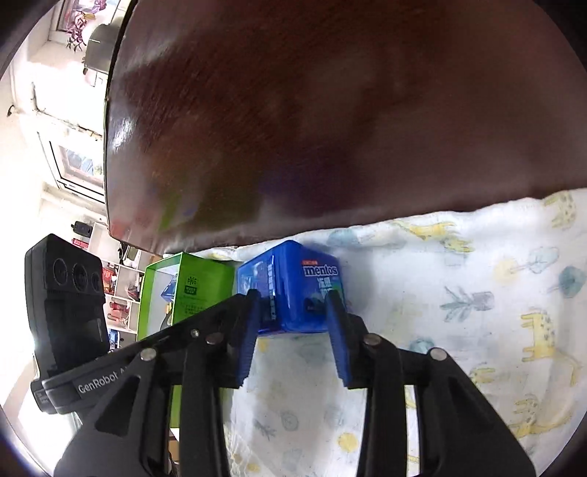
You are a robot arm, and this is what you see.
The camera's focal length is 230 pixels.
1. checking depth order, the surface at (392, 354) or the surface at (268, 259) nearer the camera?
The surface at (392, 354).
2. Estimate the distance from the camera to the surface at (477, 245).
About 9.6 cm.
3. What's the camera depth reading for the surface at (465, 355)?
About 8.4 cm.
4. At what distance from the camera does the surface at (338, 265) appear?
About 15.2 cm.
